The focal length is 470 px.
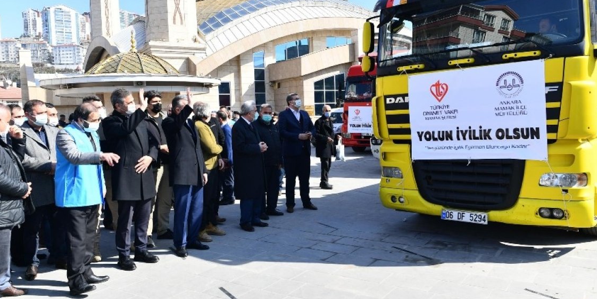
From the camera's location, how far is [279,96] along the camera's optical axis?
33.9 meters

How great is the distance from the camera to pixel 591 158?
4.92m

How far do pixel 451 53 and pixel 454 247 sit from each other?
2.36 metres

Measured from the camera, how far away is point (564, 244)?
18.6ft

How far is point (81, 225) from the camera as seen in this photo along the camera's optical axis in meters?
4.62

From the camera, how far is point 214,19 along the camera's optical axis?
116 ft

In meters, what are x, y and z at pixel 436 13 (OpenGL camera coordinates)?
(1.71, 1.69, -5.84)

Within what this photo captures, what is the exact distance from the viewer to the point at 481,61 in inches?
211

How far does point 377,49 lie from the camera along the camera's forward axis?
250 inches

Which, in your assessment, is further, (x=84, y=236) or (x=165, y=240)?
(x=165, y=240)

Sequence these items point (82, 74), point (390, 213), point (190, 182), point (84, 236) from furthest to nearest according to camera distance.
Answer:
point (82, 74) → point (390, 213) → point (190, 182) → point (84, 236)

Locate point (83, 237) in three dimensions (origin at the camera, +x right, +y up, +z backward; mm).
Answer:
(-2078, -847, -4616)

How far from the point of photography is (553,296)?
163 inches

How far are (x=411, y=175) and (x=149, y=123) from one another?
330 centimetres

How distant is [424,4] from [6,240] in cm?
521

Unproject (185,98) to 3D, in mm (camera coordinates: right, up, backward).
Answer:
(-1370, 623, -5773)

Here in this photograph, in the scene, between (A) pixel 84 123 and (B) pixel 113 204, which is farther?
(B) pixel 113 204

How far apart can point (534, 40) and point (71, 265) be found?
5251 millimetres

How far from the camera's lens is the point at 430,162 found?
5913 mm

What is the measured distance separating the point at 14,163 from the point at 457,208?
472 cm

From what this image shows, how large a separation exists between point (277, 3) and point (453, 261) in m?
34.8

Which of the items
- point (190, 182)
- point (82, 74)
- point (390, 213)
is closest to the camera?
point (190, 182)

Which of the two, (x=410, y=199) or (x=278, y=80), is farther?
(x=278, y=80)
